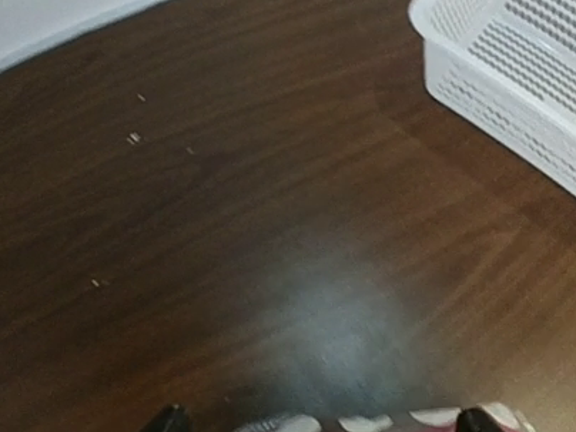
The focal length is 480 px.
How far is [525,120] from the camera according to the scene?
376 mm

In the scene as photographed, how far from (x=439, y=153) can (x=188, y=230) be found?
0.241 m

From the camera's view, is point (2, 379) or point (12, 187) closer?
point (2, 379)

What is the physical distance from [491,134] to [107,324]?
1.275 ft

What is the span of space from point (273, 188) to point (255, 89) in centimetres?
11.4

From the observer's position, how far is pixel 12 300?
355 millimetres

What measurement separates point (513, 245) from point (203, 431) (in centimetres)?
30.3

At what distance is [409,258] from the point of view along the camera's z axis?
38.9 centimetres

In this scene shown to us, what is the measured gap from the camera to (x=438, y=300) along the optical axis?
0.374 metres

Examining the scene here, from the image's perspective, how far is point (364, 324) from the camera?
36.3cm

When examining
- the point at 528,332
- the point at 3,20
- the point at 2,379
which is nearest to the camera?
the point at 2,379

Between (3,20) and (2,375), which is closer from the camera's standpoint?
(2,375)

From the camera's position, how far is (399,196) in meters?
0.414

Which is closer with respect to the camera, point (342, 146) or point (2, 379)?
point (2, 379)

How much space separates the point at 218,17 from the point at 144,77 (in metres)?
0.114

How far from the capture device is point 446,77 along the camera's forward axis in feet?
1.358

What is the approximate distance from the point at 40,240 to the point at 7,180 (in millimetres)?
78

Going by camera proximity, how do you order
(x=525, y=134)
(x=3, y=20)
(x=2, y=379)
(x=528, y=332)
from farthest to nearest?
(x=3, y=20) > (x=525, y=134) > (x=528, y=332) > (x=2, y=379)

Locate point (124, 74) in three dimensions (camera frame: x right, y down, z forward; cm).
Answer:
(-17.0, -14.3, 46.3)

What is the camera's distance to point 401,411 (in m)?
0.335

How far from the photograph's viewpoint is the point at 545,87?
477mm

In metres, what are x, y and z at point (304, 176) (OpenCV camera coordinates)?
(0.014, -0.035, 0.419)

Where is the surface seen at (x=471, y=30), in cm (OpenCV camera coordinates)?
(21.1, -21.3, 49.7)
